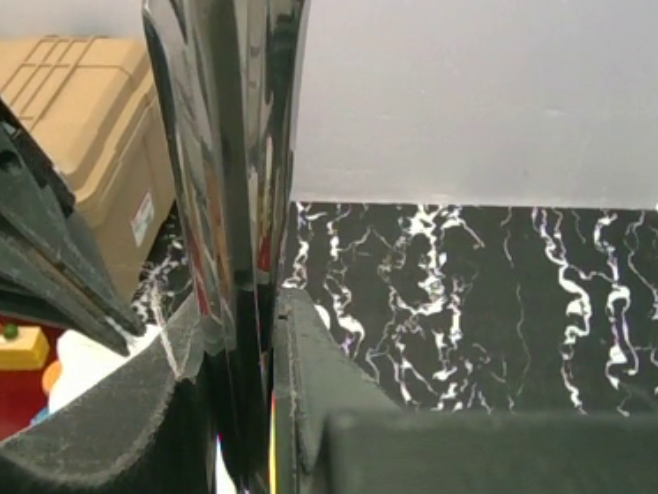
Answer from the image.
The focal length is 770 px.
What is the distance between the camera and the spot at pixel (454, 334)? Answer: 73.9 centimeters
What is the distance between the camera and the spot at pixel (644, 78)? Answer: 75.2 centimeters
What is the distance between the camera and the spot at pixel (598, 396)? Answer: 68.4 centimeters
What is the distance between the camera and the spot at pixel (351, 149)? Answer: 84.4 centimeters
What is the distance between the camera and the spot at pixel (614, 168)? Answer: 82.5 centimeters
